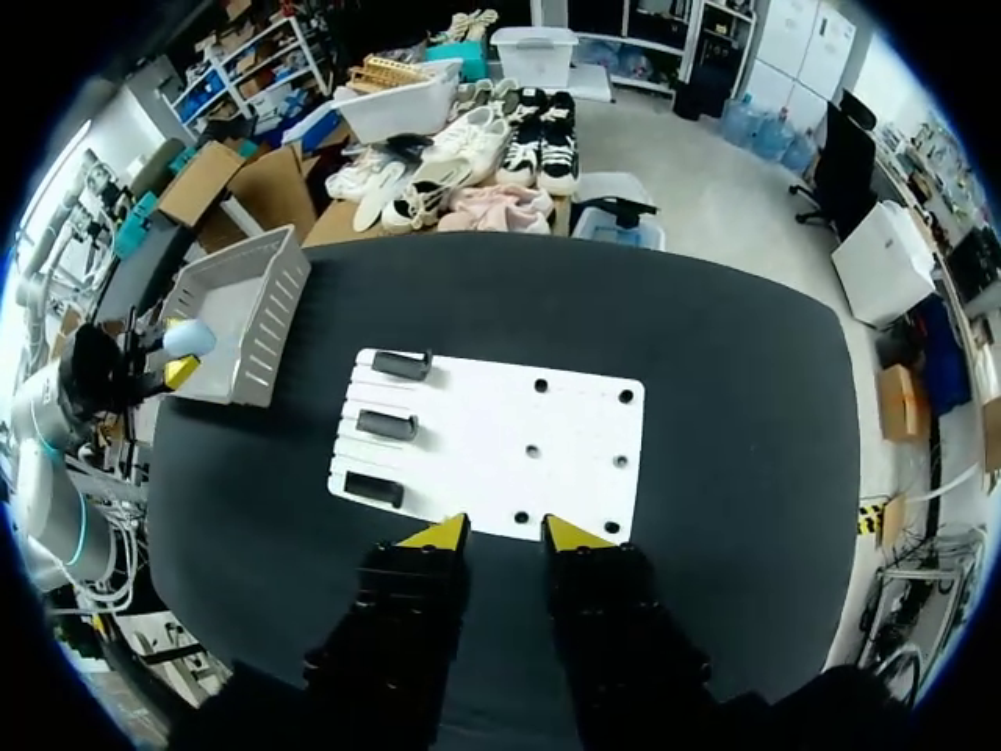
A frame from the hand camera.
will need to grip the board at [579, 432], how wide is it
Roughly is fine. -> About 16 cm
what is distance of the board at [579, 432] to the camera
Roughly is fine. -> About 29 cm
